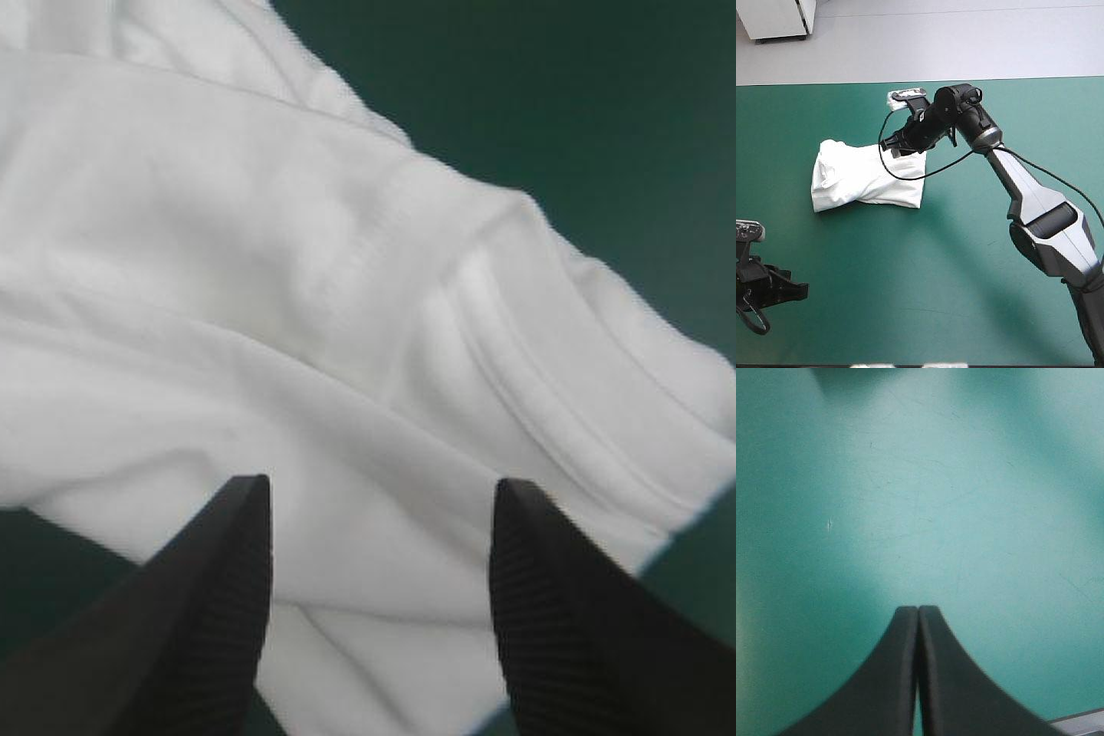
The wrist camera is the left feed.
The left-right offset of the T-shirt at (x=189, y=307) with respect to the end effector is 5 cm left.
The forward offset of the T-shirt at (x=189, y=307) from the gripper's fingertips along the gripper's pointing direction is 9 cm.
